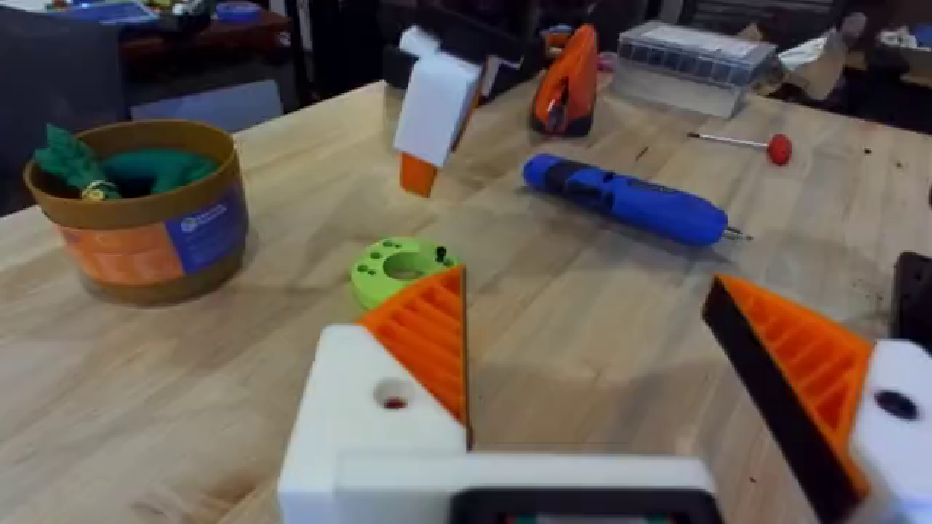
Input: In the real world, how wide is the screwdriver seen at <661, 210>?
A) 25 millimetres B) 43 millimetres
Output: B
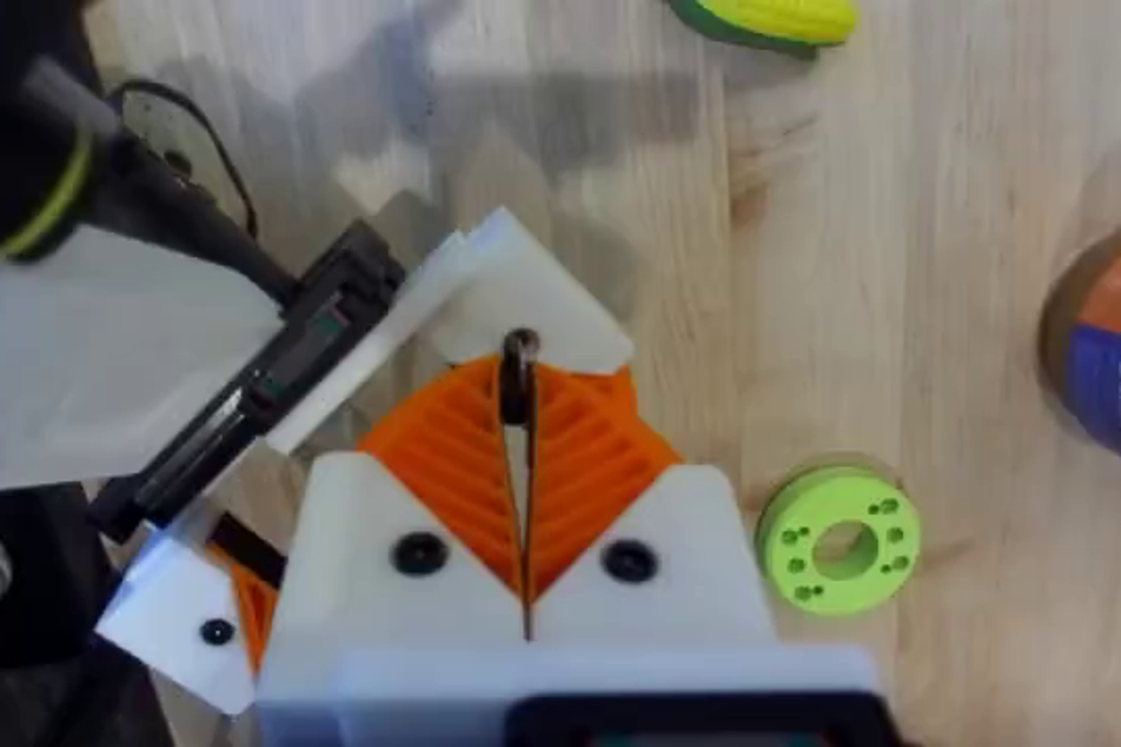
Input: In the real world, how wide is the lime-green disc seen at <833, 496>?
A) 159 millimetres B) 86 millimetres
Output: B
